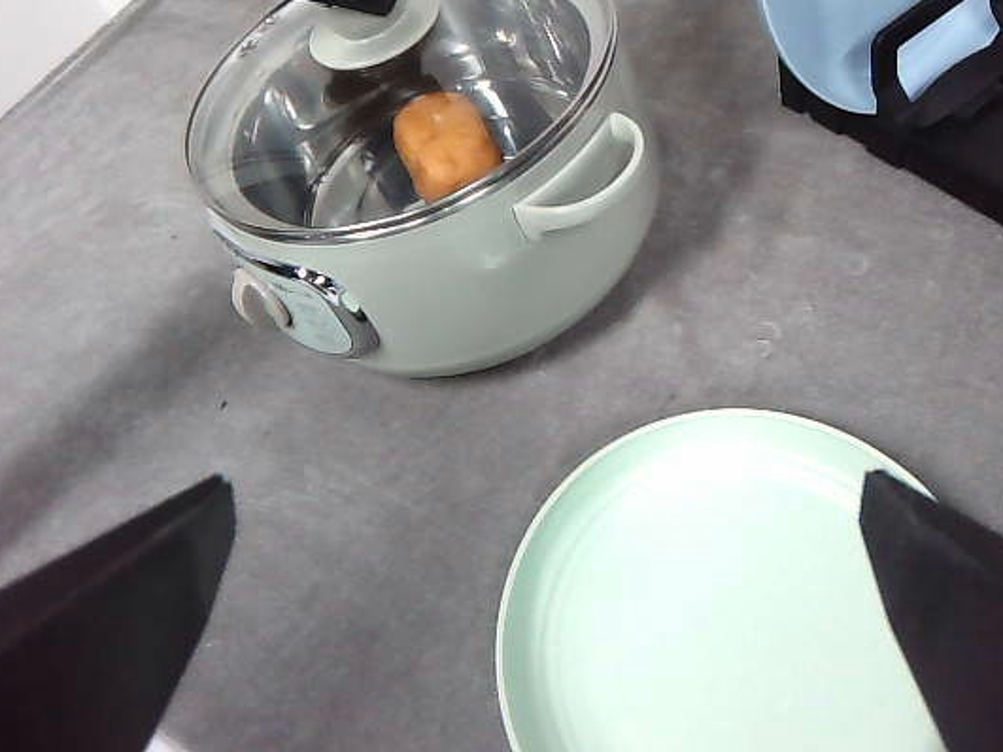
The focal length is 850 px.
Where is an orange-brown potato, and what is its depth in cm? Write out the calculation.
Pixel: (448, 144)
Endpoints: (403, 161), (484, 120)
Size in the image = sqrt((484 - 403)**2 + (161 - 120)**2) = 91 px
Real size ~ 5.1 cm
Distance from the camera = focal length * real size / size in the image = 850 * 5.1 / 91 = 47.6 cm
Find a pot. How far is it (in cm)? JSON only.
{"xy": [476, 269], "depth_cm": 40.3}
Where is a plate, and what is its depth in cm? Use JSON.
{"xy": [722, 601], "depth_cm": 37.0}
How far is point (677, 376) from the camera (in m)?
0.452
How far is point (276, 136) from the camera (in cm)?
49.6
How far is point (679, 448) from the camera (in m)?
0.409
